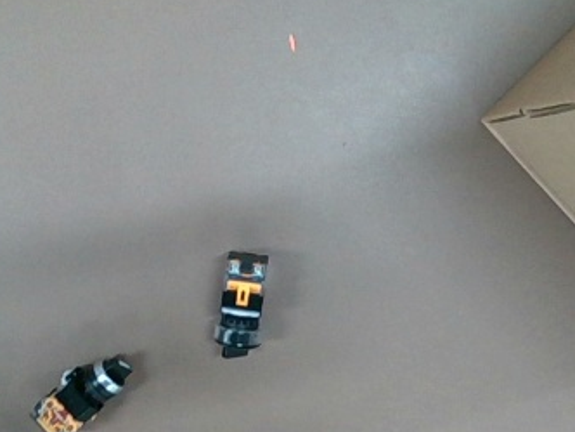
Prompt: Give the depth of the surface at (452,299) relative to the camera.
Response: 19.8 in.

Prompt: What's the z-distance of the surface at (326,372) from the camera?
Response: 20.0 in.

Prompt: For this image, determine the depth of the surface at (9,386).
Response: 20.0 in.

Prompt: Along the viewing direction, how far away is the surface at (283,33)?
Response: 19.2 in.

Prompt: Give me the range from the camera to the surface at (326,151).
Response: 19.5 in.

